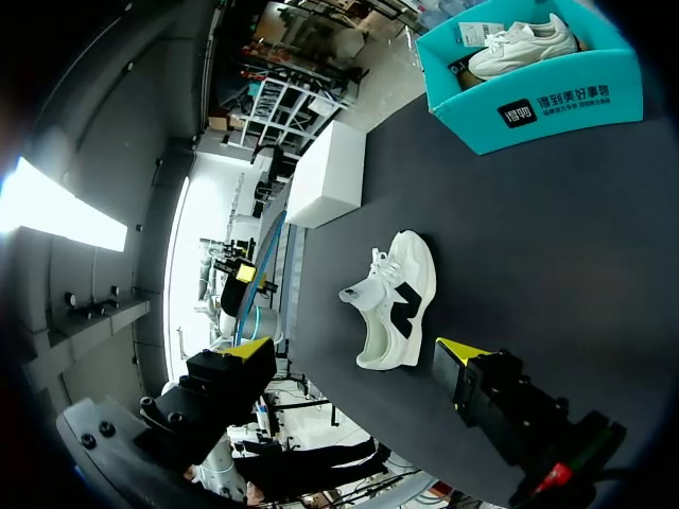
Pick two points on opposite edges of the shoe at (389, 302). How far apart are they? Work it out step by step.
Real span ≈ 23.6 cm
Edge pixels: (382, 251), (399, 366)
Span in pixels = √((399 − 382)² + (366 − 251)²) = 116 px
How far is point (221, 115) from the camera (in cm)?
319.8
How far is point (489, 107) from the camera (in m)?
0.23
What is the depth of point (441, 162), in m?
0.44
